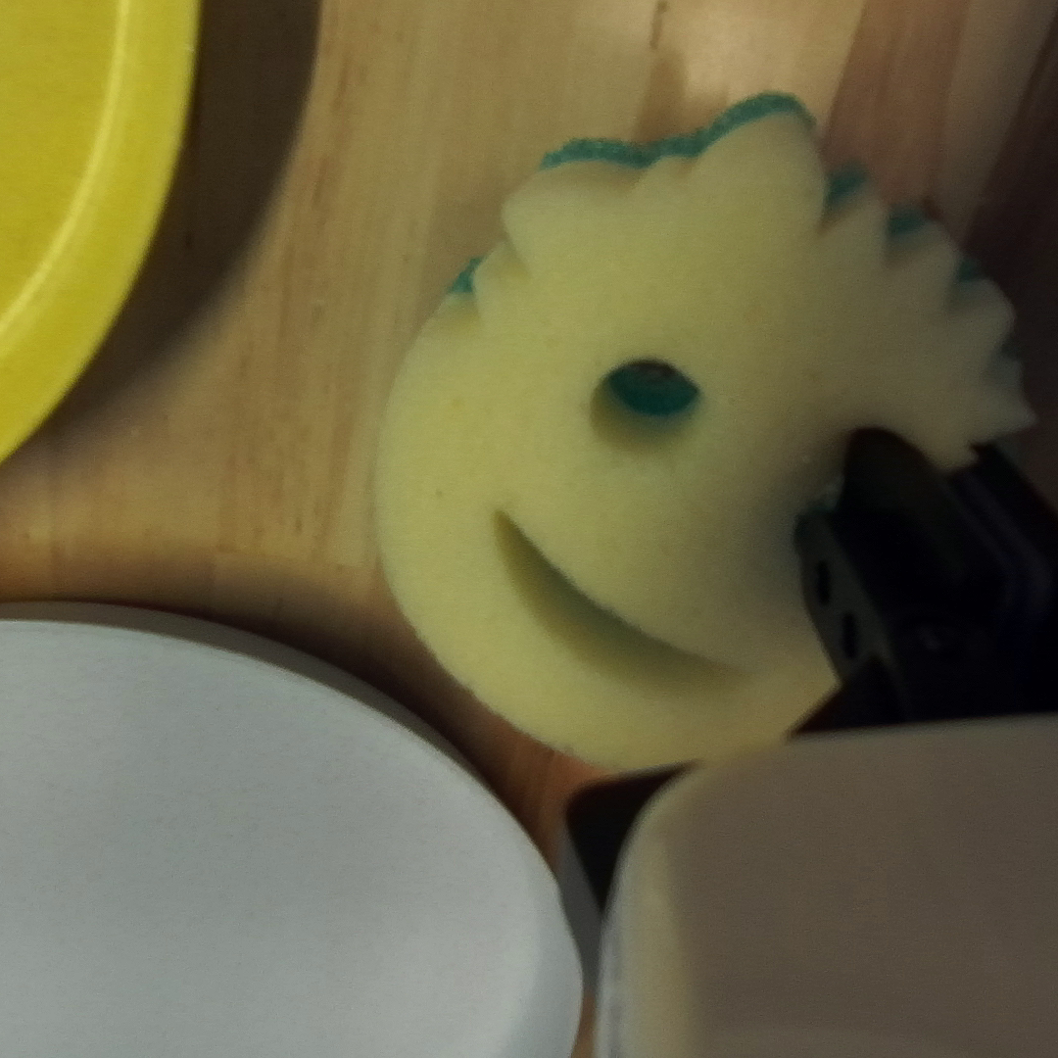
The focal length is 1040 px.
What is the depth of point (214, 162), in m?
0.19
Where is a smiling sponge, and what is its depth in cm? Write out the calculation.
Location: (710, 313)
Opposite edges: (482, 699), (864, 181)
Apparent size = √((864 − 482)² + (699 − 181)²) = 644 px
Real size ≈ 9.4 cm
Distance from the camera = focal length × real size / apparent size = 1040 × 9.4 / 644 = 15.2 cm
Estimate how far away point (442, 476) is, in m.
0.15
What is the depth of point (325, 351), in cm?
21.1
